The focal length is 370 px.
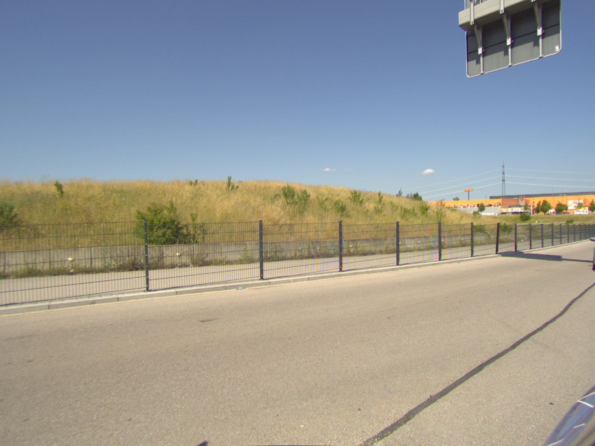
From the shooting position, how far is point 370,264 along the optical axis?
1259cm

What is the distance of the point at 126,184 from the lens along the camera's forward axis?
74.8 feet

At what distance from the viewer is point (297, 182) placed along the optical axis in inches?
1419

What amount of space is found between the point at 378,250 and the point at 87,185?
17.4 meters

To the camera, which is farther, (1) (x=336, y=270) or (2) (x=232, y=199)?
(2) (x=232, y=199)

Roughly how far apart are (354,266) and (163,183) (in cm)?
1676

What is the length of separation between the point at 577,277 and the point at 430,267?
3.69 meters

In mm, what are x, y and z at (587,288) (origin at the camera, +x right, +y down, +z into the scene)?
(6431, 1400, 8275)

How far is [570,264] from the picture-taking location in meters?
13.1

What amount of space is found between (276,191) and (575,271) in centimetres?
2183

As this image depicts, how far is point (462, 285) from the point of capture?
8.46 m

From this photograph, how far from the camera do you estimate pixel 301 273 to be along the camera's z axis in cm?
974

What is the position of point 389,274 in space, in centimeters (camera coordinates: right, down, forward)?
(248, 132, 996)

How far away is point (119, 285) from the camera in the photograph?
8.14 meters

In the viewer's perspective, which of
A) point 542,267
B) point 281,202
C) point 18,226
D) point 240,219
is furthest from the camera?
point 281,202

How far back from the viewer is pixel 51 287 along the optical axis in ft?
26.3

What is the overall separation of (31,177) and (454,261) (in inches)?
948

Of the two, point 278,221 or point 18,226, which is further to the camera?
point 278,221

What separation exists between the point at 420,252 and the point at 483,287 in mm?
10719

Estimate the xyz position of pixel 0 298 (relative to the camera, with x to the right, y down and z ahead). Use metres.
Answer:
(-5.54, 1.35, 6.83)

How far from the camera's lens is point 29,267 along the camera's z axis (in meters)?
9.88

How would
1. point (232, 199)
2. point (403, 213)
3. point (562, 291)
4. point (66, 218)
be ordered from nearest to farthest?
point (562, 291)
point (66, 218)
point (232, 199)
point (403, 213)

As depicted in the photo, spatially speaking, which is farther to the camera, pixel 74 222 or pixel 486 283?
pixel 74 222
